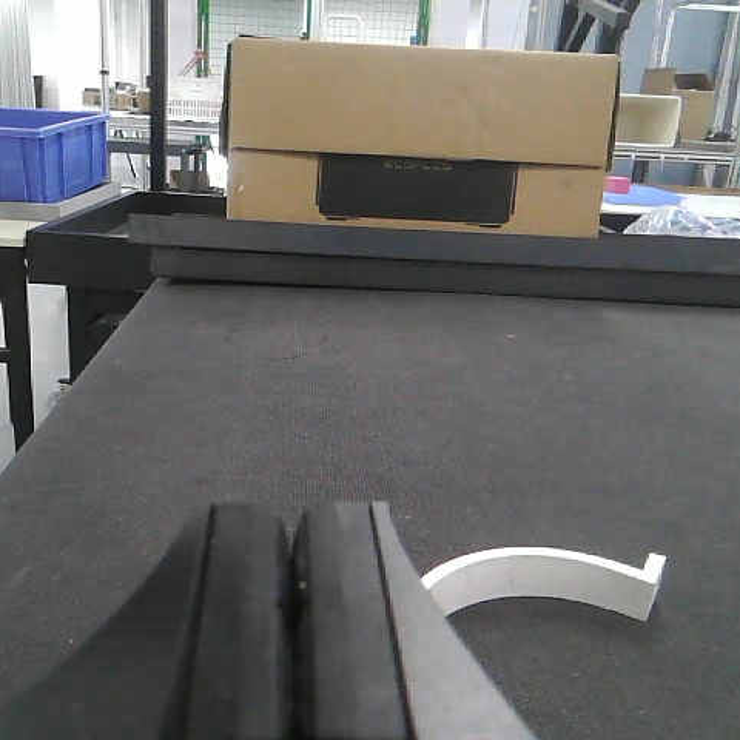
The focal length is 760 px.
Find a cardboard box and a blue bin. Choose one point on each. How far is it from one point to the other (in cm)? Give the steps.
Cardboard box: at (403, 137), depth ≈ 91.3 cm
Blue bin: at (39, 154), depth ≈ 149.0 cm
Offset in the image plane ≈ 62.3 cm
Depth offset = 149.0 − 91.3 = 57.7 cm
Distance = √(offset in the image plane² + depth offset²) = √(62.3² + 57.7²) = 84.9 cm
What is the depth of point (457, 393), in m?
0.63
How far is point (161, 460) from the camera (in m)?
0.50
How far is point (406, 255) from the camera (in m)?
0.92
